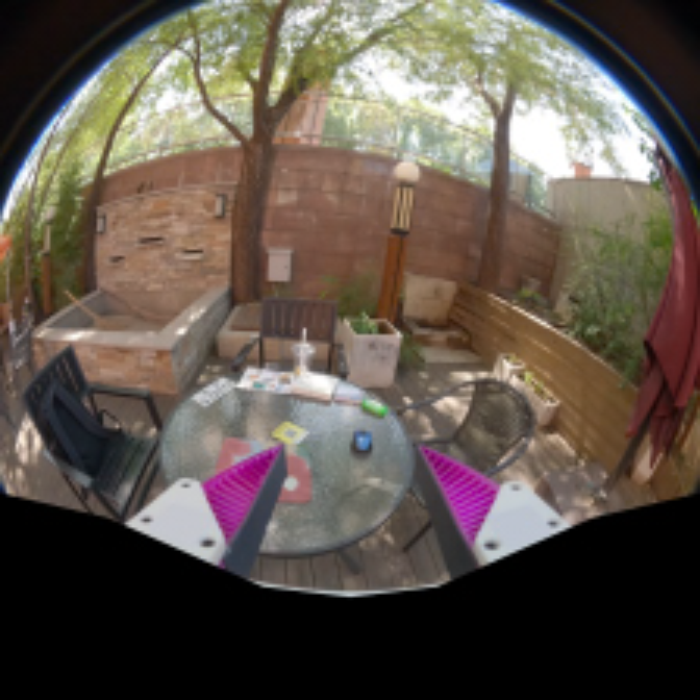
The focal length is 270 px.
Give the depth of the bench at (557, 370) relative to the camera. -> About 208.6 cm.
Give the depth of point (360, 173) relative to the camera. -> About 320.4 cm.
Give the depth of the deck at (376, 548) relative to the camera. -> About 111.1 cm.
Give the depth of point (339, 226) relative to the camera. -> About 349.6 cm.
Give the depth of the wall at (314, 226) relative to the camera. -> About 344.2 cm.
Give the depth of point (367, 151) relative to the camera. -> About 304.7 cm.
